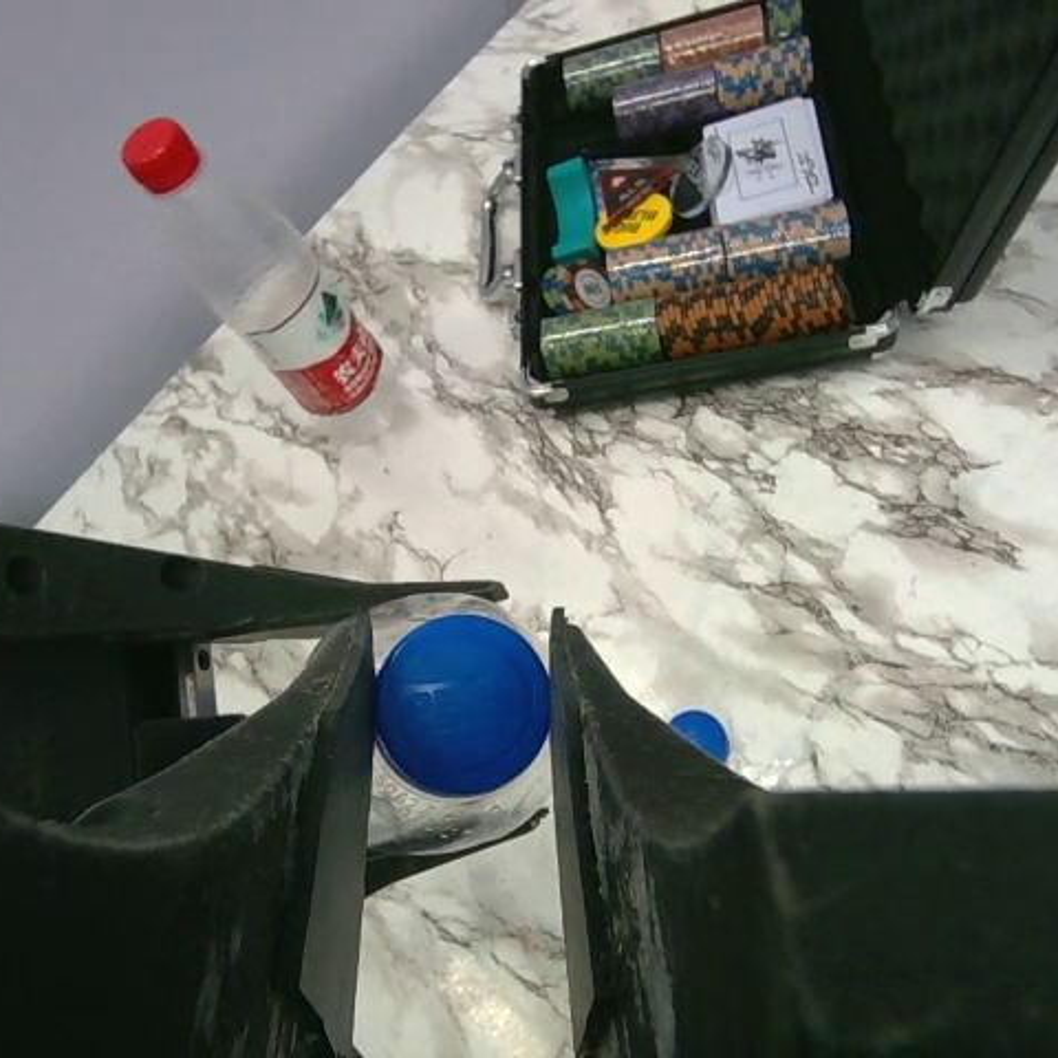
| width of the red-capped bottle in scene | 58 mm. |
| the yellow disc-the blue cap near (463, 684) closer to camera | The blue cap. |
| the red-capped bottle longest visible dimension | 186 mm. |
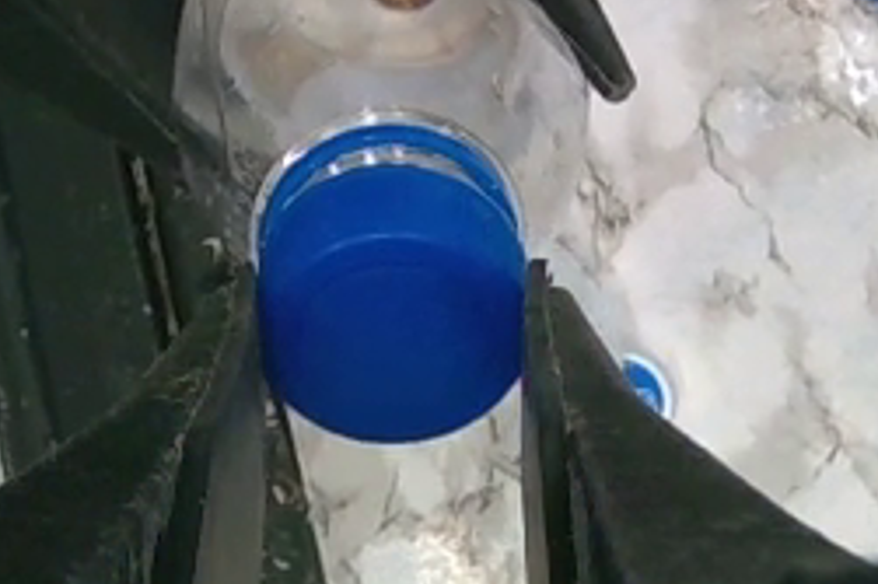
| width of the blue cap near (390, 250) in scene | 27 mm. |
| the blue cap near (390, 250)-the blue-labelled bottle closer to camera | The blue cap. |
